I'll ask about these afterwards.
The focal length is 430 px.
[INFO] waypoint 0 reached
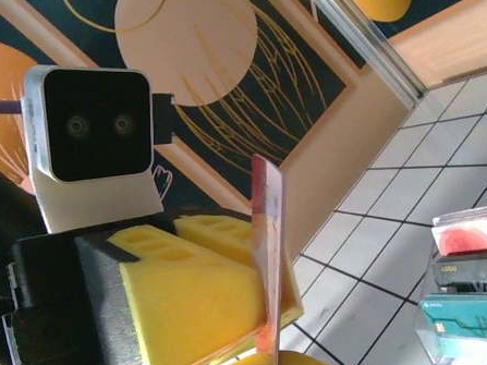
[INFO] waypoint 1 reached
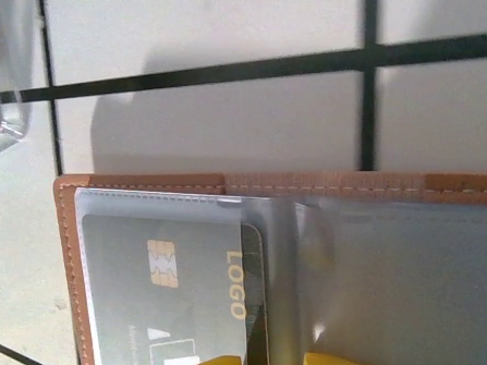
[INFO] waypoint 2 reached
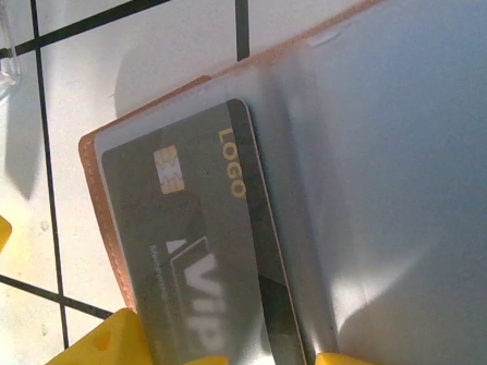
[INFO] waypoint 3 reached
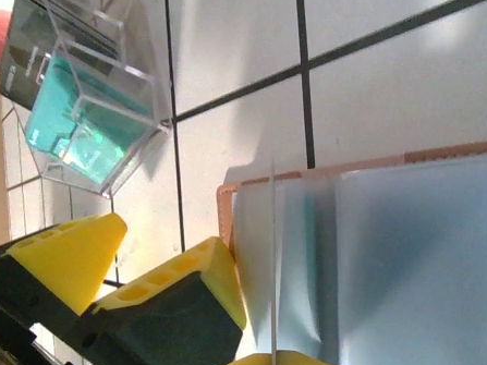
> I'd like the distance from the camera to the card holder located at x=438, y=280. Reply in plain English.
Its depth is about 11.2 centimetres.
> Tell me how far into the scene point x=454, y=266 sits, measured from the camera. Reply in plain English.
It's about 10.8 centimetres away.
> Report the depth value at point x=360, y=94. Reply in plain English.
The camera is 14.3 centimetres from point x=360, y=94.
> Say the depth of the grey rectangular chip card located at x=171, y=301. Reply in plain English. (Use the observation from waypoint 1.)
I'd say 10.1 centimetres.
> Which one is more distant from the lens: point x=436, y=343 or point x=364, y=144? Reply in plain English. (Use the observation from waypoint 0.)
Point x=364, y=144, by depth.
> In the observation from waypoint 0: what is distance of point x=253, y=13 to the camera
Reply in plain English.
82.4 centimetres from the camera.
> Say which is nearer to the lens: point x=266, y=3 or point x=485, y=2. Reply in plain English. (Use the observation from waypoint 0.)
Point x=485, y=2, I think.
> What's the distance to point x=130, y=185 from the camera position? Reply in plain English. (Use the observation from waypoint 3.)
About 29.1 centimetres from the camera.
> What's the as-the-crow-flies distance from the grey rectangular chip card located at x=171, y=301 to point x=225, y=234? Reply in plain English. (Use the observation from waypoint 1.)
I'd say 2.4 centimetres.
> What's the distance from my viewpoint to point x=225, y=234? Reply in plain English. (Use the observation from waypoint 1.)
It's roughly 9.1 centimetres from the lens.
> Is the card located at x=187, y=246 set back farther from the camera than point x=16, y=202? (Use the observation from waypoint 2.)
No.
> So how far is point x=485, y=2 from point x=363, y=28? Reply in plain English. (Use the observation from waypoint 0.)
roughly 24.7 centimetres
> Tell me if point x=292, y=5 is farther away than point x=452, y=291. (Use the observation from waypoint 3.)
Yes.
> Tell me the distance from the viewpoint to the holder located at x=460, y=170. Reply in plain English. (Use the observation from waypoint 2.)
Maybe 7.3 centimetres.
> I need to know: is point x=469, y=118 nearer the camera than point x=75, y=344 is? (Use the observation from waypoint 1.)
Yes.
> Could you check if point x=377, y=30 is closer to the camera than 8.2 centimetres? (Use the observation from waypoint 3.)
No.
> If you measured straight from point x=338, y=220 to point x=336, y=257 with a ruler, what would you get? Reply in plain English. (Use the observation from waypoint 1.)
Roughly 0.7 centimetres in a straight line.
